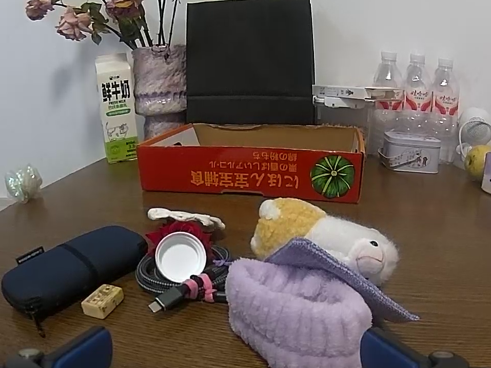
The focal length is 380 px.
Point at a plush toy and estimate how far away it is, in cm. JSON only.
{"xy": [369, 253], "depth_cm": 27.9}
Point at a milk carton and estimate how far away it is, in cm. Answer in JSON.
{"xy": [115, 84], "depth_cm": 71.1}
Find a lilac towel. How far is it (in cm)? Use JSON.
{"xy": [303, 320], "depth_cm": 20.2}
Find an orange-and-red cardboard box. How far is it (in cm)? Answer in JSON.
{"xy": [314, 163], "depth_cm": 48.6}
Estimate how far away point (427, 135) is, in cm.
68.6
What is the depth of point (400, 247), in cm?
38.1
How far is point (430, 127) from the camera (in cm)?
68.4
